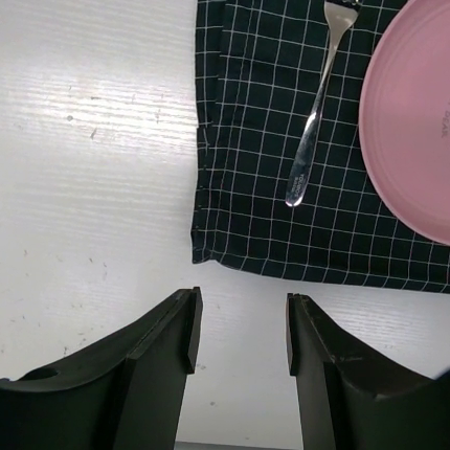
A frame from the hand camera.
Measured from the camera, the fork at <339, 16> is 28.7 centimeters away.
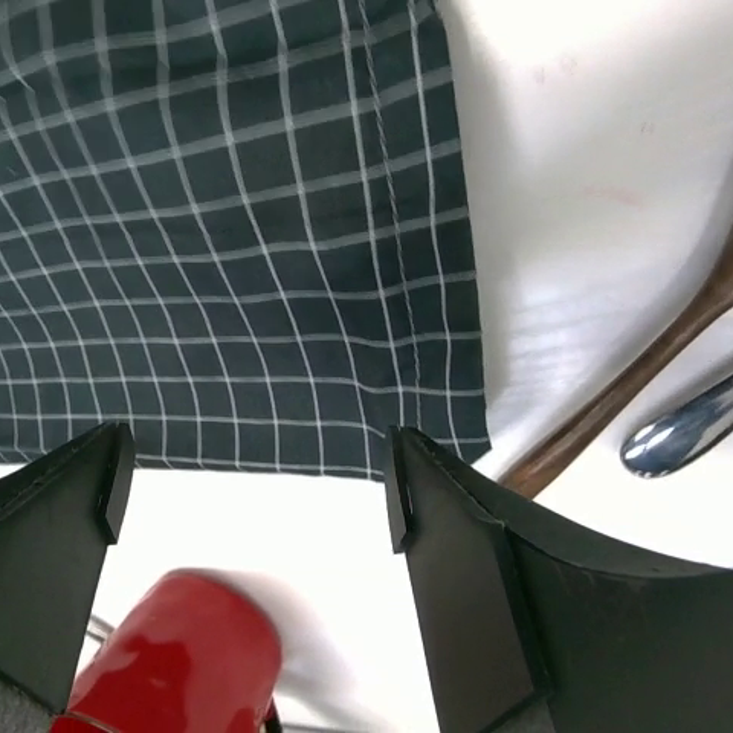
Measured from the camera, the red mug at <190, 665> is 25.8 centimeters away.
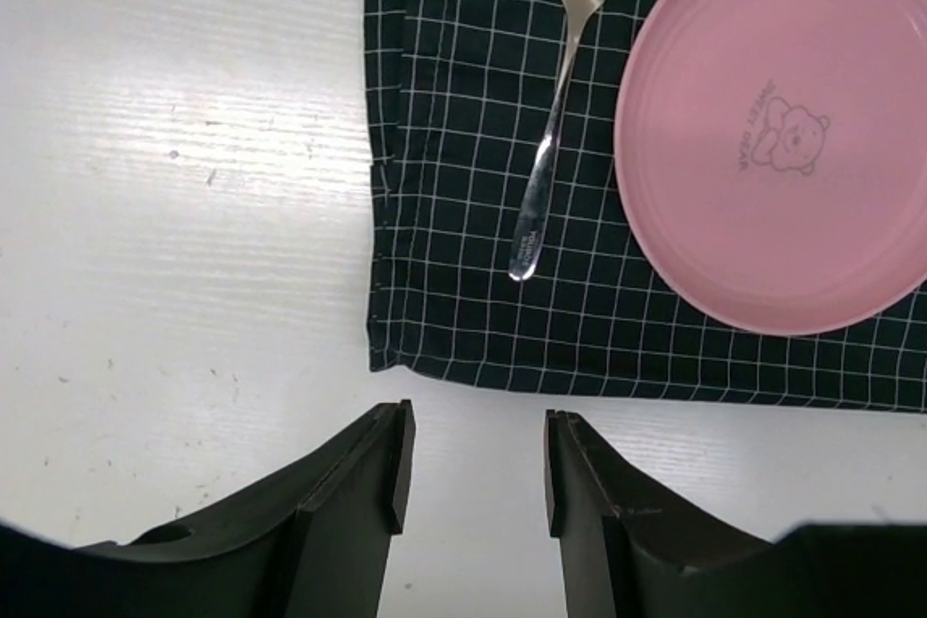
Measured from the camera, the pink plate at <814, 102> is 31.9 centimeters away.
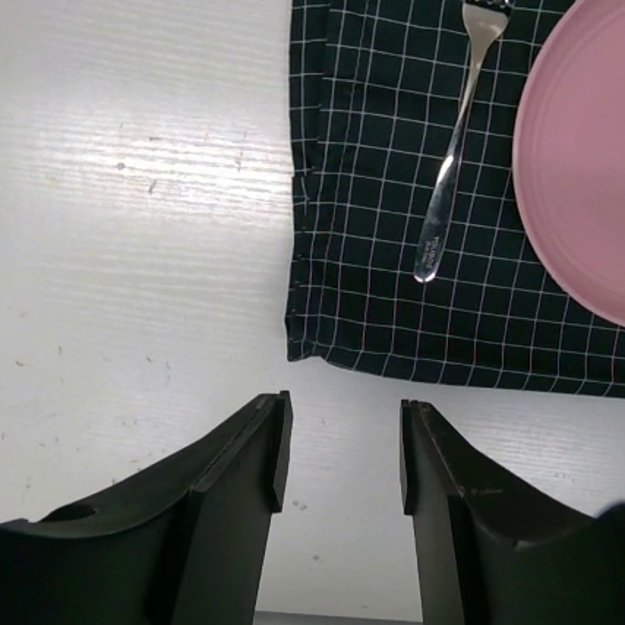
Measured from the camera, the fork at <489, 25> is 29.7 centimeters away.
